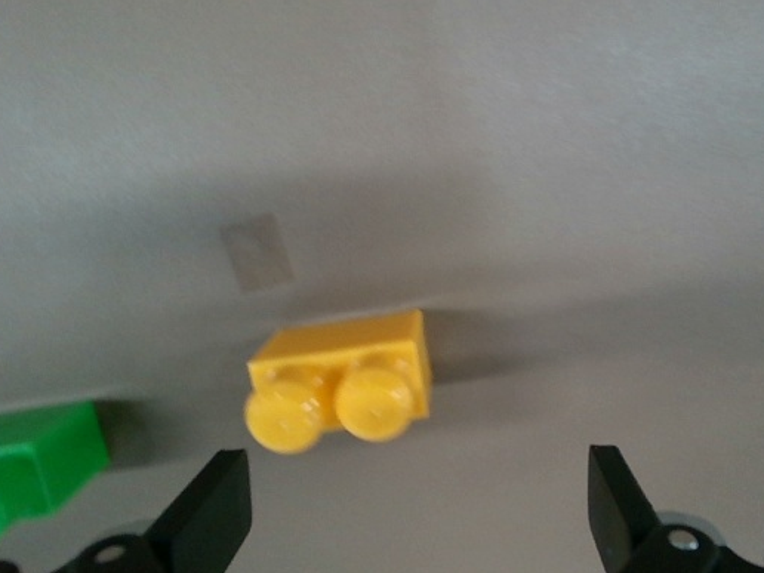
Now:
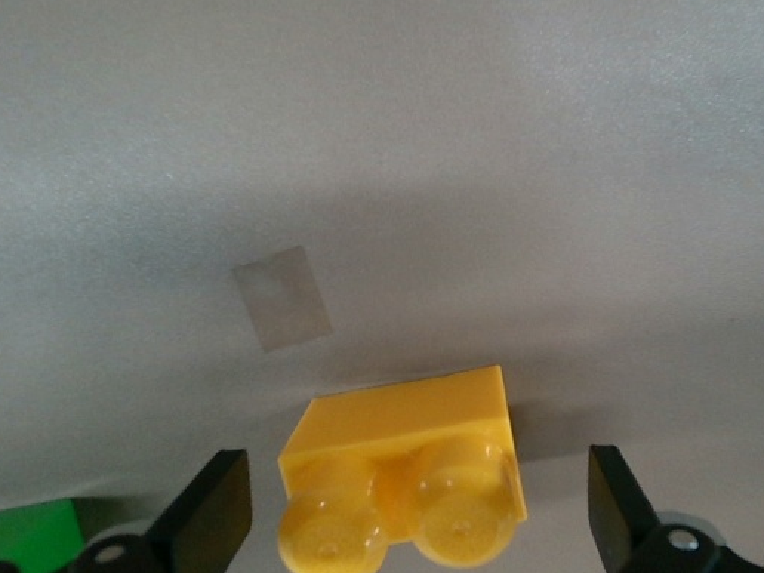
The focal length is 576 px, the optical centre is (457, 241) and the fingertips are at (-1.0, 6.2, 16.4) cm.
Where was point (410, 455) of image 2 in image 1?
[343, 365]
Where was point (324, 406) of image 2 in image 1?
[286, 333]
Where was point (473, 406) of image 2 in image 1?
[393, 335]
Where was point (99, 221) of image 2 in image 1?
[119, 188]
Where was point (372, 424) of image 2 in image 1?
[319, 345]
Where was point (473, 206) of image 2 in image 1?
[404, 188]
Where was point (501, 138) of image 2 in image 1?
[425, 137]
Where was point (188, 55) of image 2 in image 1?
[189, 65]
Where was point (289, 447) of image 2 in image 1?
[257, 356]
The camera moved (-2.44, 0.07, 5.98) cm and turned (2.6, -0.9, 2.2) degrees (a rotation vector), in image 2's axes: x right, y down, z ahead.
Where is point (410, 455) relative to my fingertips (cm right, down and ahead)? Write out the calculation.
Match in image 1: (343, 365)
Lens distortion: small
With the camera's turn undone = (343, 365) rotated by (-2.6, 0.9, -2.2) degrees = (357, 396)
Disparity in y = 396 − 455 = -59 px
Pixels from centre = 396 − 241 = 155 px
Depth = (focal length × move down − pixels from centre × move ahead) ÷ disparity = (576 × 0.07 − 155 × 5.98) ÷ (-59) = (40.32 − 926.9) ÷ (-59) = -886.58 ÷ (-59) = 15.0 cm
Right of the camera = (x − centre x) × depth ÷ focal length = (410 − 457) × 15.0 ÷ 576 = -1.2 cm
Down from the camera = (y − centre y) × depth ÷ focal length = (455 − 241) × 15.0 ÷ 576 = 5.6 cm
From the fingertips = (right, down, depth) − fingertips = (-1.2, 5.6, 15.0) − (-1.0, 6.2, 16.4) = (-0.2, -0.6, -1.4) cm
Between the fingers? yes
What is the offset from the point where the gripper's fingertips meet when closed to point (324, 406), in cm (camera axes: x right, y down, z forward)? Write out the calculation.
Match in image 1: (286, 333)
Lens distortion: small
With the camera's turn undone = (286, 333) rotated by (-2.6, 0.9, -2.2) degrees = (299, 366)
Disparity in y = 366 − 406 = -40 px
Pixels from centre = 366 − 241 = 125 px
Depth = (focal length × move down − pixels from centre × move ahead) ÷ disparity = (576 × 0.07 − 125 × 5.98) ÷ (-40) = (40.32 − 747.5) ÷ (-40) = -707.18 ÷ (-40) = 17.7 cm
Right of the camera = (x − centre x) × depth ÷ focal length = (324 − 457) × 17.7 ÷ 576 = -4.1 cm
Down from the camera = (y − centre y) × depth ÷ focal length = (406 − 241) × 17.7 ÷ 576 = 5.1 cm
From the fingertips = (right, down, depth) − fingertips = (-4.1, 5.1, 17.7) − (-1.0, 6.2, 16.4) = (-3.1, -1.1, 1.3) cm
Between the fingers? maybe
